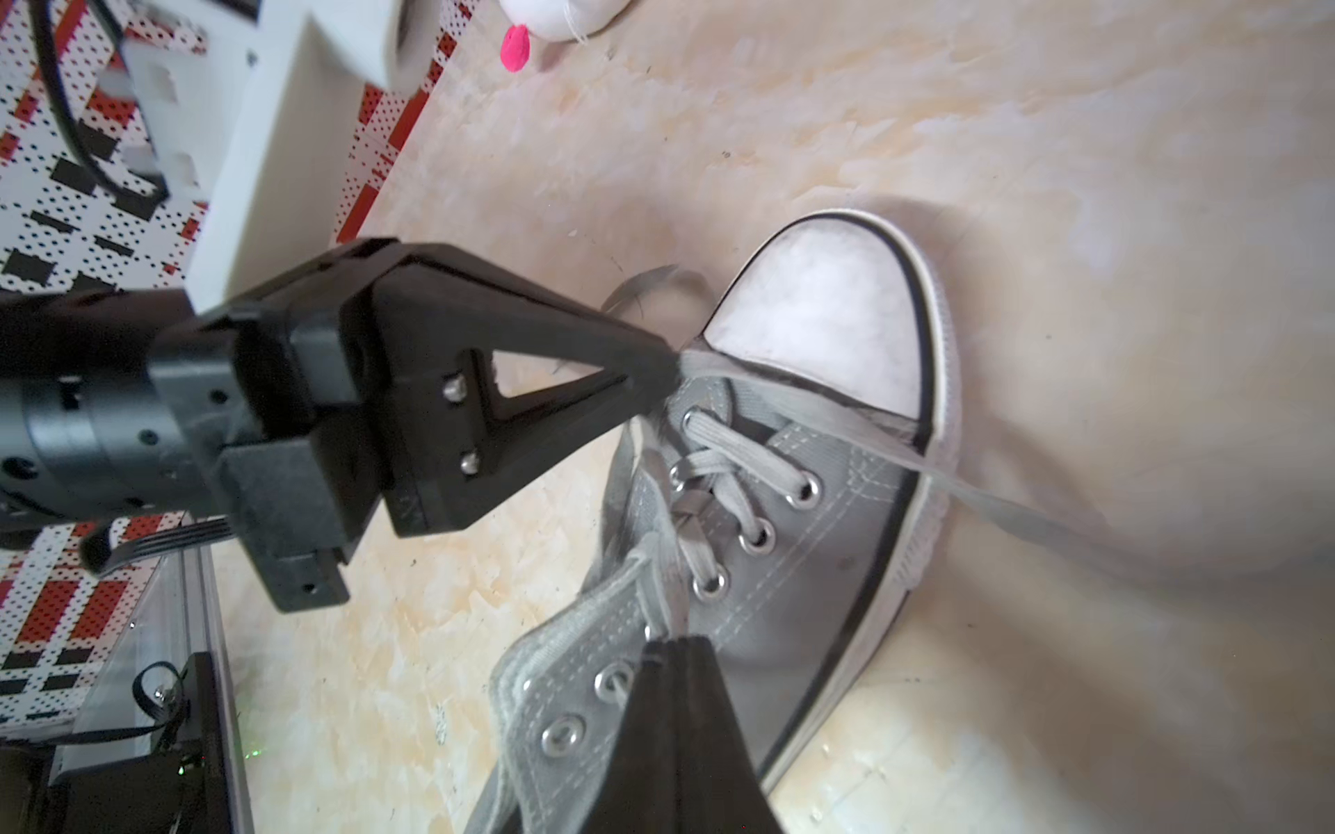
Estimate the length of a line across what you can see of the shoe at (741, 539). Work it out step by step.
Actual size: about 15.2 cm
Edge pixels: (497, 764), (954, 345)
Size in the image = sqrt((954 - 497)^2 + (764 - 345)^2) = 620 px
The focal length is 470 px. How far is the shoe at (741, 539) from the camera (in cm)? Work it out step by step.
Depth = focal length * actual size / size in the image = 470 * 15.2 / 620 = 11.5 cm
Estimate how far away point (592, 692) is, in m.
0.12
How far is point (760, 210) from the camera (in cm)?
20.4
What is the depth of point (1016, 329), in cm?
14.0
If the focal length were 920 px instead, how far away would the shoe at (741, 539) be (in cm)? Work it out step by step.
Depth = focal length * actual size / size in the image = 920 * 15.2 / 620 = 22.6 cm
